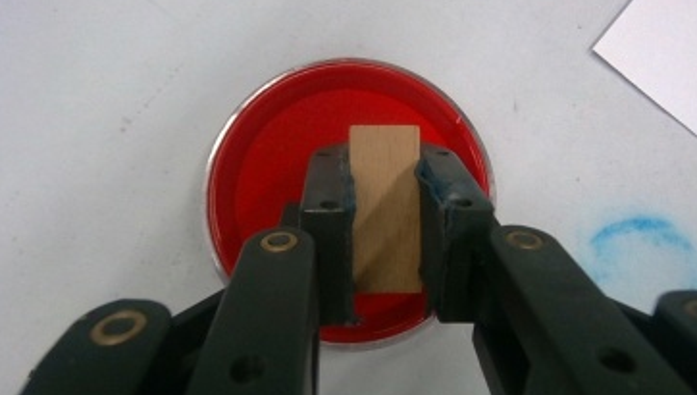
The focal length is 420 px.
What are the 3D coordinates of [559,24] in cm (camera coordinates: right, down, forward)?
(6.7, -5.5, 13.1)

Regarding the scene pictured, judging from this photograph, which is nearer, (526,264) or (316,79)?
(526,264)

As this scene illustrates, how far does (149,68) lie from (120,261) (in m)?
0.060

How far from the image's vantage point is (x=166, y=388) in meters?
0.059

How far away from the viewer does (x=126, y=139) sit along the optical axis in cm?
13.0

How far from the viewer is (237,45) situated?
0.436ft

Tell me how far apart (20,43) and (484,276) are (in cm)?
15.5

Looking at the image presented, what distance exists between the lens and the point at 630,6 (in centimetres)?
13.1

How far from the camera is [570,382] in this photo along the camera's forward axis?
4.8cm

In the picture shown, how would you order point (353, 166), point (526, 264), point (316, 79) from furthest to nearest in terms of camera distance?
point (316, 79) → point (353, 166) → point (526, 264)

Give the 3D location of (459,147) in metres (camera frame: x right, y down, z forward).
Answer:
(0.030, -0.014, 0.114)

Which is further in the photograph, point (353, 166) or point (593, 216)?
point (593, 216)

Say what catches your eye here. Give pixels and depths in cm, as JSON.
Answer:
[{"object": "red dish", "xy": [268, 182], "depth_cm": 11.6}]

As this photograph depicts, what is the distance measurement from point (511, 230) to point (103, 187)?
11.8 centimetres

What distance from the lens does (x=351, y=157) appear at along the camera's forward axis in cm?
9.6

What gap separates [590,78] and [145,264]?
14.8 centimetres

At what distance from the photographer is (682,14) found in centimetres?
13.0

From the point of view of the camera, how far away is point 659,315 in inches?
2.46
